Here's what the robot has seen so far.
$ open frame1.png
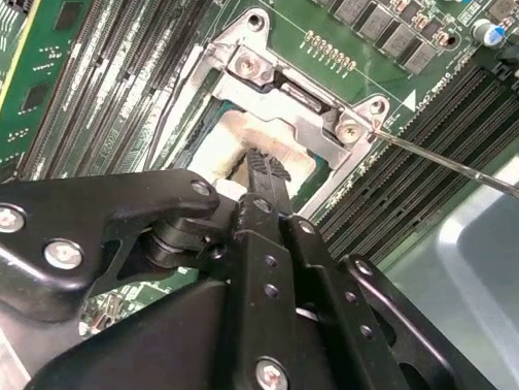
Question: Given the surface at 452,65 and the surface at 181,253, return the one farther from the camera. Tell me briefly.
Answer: I think the surface at 452,65.

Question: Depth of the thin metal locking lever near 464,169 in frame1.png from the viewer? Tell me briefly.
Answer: I'd estimate 11.8cm.

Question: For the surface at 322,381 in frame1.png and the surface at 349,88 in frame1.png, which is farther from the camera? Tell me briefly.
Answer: Farther: the surface at 349,88 in frame1.png

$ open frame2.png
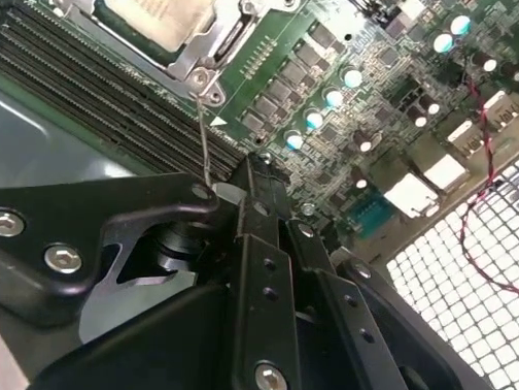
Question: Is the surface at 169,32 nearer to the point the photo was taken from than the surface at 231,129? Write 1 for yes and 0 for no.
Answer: 1

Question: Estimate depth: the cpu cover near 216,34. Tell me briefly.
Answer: Estimated at 18.3cm.

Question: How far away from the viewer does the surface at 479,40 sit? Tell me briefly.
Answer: That's 19.5cm.

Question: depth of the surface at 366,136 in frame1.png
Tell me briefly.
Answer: 16.3cm from the camera.

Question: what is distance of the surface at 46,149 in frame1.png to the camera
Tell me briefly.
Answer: Roughly 15.7cm from the viewpoint.

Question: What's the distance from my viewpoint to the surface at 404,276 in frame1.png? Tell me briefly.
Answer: 19.6cm, roughly.

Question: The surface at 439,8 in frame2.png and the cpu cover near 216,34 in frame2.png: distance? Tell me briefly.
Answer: Roughly 9.9cm.

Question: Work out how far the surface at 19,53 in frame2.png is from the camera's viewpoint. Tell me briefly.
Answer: Roughly 18.6cm from the viewpoint.

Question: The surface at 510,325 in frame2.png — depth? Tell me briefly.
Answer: Roughly 15.1cm from the viewpoint.

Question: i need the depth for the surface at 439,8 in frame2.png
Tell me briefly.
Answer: Close to 18.6cm.

